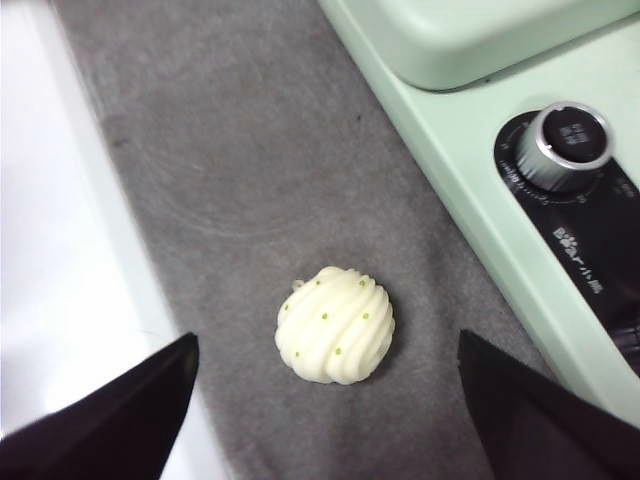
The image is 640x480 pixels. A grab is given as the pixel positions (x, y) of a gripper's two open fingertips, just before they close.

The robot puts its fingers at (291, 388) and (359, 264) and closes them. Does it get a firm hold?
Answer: Yes

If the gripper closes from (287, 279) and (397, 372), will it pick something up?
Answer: Yes

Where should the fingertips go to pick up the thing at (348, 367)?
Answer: [[258, 316], [412, 341]]

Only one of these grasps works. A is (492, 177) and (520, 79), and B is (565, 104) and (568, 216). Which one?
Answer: B

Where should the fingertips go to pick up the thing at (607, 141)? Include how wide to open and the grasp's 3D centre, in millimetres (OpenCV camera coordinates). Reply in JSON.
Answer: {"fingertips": [[502, 119], [615, 199]], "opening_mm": 57, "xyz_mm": [99, -35, 196]}

